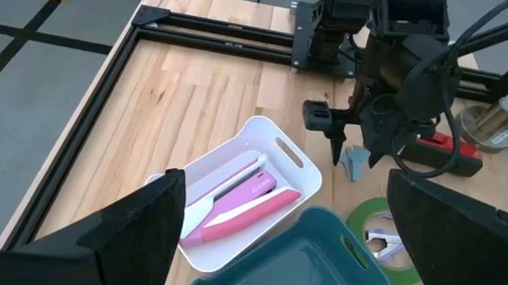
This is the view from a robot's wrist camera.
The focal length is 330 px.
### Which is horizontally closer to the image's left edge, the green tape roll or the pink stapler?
The pink stapler.

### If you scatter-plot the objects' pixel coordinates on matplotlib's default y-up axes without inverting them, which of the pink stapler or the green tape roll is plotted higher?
The green tape roll.

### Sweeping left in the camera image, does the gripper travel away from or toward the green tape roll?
Away from.

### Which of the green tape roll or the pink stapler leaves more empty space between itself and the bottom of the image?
The pink stapler.

